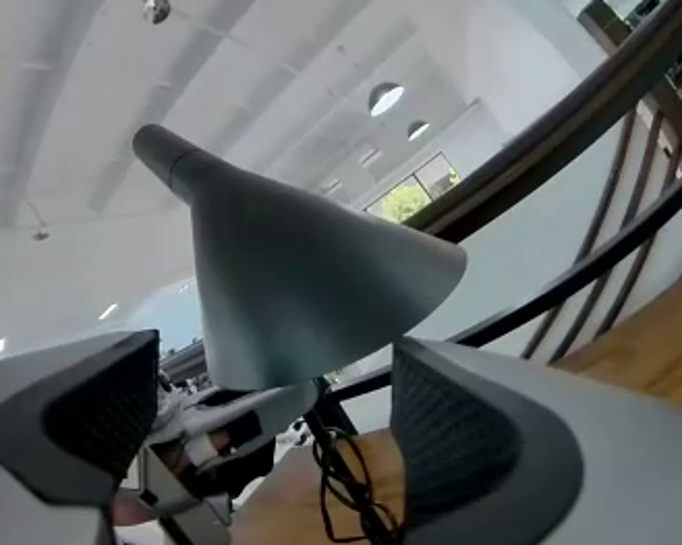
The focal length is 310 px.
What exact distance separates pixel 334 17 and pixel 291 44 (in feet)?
2.46

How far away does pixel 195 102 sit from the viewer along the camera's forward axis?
10.970 ft

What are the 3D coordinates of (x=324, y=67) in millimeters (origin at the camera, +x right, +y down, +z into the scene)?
(-141, -3149, 4188)

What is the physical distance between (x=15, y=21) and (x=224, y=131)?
11.365 ft

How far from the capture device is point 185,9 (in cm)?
208.2

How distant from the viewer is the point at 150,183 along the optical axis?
429.4cm

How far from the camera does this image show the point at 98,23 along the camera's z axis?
1.59 m

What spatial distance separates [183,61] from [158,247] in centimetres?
356.0

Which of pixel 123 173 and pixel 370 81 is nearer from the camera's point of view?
pixel 123 173

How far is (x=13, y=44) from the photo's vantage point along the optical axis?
1.16 metres

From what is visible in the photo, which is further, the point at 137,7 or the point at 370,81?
the point at 370,81

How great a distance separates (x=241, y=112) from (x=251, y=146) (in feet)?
2.79

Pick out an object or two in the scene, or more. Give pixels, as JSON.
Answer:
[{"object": "black cable", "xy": [357, 494]}]

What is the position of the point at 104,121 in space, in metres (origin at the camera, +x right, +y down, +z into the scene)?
(-2.751, -1.671, 2.687)

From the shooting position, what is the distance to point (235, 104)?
3950 millimetres

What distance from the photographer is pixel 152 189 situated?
4.47 meters

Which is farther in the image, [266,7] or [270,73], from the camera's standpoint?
[270,73]

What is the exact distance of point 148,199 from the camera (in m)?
4.66
